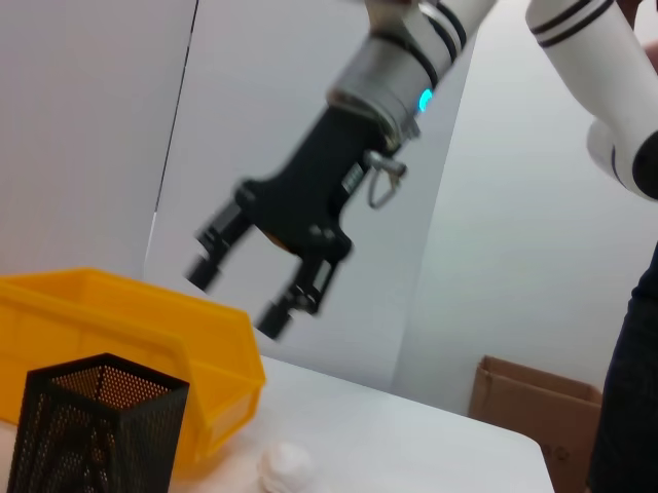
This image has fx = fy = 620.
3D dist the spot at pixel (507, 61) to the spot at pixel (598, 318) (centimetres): 112.7
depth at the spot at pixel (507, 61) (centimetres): 259.4
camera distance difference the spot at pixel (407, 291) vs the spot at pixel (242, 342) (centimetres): 28.7
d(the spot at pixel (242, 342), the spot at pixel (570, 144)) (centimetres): 231.0
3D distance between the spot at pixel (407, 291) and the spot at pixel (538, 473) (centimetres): 29.6
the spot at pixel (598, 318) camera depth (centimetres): 259.8
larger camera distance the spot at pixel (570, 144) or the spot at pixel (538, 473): spot at pixel (570, 144)
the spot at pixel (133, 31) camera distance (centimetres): 78.7
